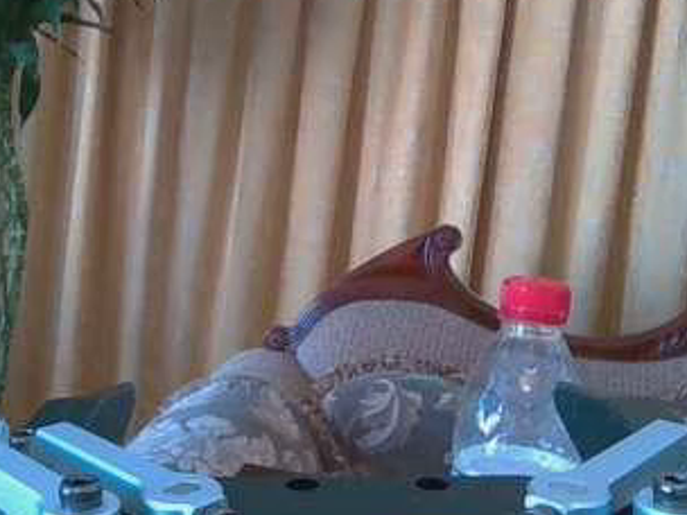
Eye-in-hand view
Operator: Give me the depth of the spot at pixel (482, 166).
Robot: 2.34 m.
Operator: Give me the depth of the spot at pixel (197, 71).
Robot: 2.42 m.
Operator: Give me the depth of the spot at pixel (238, 446).
Robot: 1.35 m.
Operator: Give me the depth of the spot at pixel (236, 175).
Robot: 2.46 m.
Operator: Give me the depth of the spot at pixel (292, 73).
Robot: 2.39 m.
Operator: Give me the depth of the spot at pixel (44, 55).
Robot: 2.42 m.
